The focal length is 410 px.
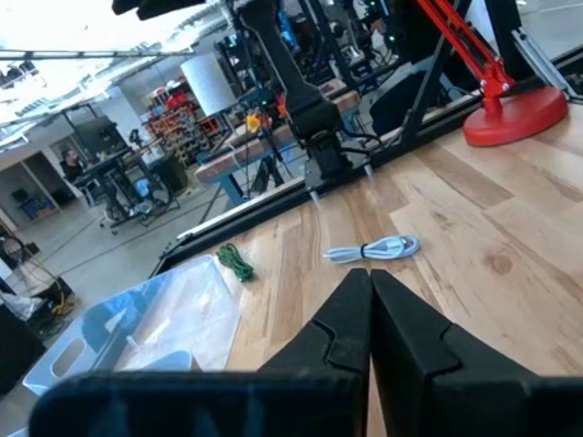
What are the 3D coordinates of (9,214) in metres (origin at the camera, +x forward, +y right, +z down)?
(5.144, -3.279, -0.049)

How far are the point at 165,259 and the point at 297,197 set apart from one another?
11.35 inches

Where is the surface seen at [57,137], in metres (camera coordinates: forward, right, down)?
(5.200, -2.766, -0.959)

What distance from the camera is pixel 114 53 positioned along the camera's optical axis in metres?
4.970

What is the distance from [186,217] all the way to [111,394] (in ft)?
15.675

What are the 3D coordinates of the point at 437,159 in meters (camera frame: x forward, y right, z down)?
(0.639, 0.234, -0.095)

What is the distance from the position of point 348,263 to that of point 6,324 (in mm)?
3703

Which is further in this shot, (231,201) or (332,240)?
(231,201)

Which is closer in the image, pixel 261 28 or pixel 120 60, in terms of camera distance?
pixel 261 28

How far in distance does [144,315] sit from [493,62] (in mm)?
657

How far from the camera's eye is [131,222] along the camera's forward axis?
5.612 metres

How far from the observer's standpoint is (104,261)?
4.749m

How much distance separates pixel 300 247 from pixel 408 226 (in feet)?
0.573

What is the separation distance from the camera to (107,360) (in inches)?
21.62

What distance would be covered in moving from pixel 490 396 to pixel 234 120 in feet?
7.930

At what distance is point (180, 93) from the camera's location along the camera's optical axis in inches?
206.31

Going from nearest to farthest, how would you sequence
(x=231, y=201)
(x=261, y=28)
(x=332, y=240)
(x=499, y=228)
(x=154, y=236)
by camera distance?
1. (x=499, y=228)
2. (x=332, y=240)
3. (x=261, y=28)
4. (x=231, y=201)
5. (x=154, y=236)

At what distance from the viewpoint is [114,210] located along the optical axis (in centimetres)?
544.7

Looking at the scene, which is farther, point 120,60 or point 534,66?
point 120,60

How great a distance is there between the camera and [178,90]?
5.223m

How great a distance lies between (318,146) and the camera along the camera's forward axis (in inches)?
29.08

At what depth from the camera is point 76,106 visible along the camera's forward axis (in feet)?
16.724

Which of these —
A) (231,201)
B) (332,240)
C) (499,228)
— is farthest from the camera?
(231,201)
